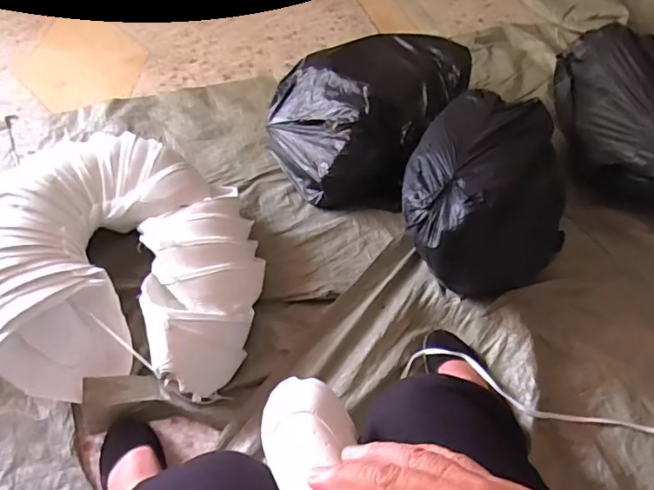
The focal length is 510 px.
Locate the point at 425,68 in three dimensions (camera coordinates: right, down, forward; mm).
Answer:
(215, -383, 1082)

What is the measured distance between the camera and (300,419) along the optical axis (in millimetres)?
346

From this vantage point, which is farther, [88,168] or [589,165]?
[589,165]

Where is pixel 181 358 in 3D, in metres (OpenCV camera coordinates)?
(-0.222, 0.174, 0.795)

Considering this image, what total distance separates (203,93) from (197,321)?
754 mm

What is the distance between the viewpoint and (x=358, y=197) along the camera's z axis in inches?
41.32

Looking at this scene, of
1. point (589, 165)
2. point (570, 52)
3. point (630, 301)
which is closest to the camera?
point (630, 301)

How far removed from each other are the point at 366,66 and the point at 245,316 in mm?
575

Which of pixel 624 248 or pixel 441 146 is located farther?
pixel 624 248

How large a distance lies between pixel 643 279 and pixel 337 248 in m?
0.629

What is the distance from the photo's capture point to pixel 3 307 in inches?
32.74

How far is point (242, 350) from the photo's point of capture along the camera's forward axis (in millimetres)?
888

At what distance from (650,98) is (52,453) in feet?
4.314

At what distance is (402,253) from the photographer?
102.2 cm

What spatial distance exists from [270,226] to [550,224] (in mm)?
563

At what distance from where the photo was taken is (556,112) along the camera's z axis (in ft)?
4.106

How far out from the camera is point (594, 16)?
1.491 meters

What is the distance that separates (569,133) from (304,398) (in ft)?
3.482

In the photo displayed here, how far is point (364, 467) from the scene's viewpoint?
0.293m

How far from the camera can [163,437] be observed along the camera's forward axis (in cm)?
83.2

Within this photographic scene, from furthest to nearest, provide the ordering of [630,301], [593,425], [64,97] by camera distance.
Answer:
1. [64,97]
2. [630,301]
3. [593,425]

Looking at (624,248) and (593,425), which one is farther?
(624,248)

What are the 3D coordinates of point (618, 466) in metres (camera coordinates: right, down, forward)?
(0.473, 0.359, 0.786)
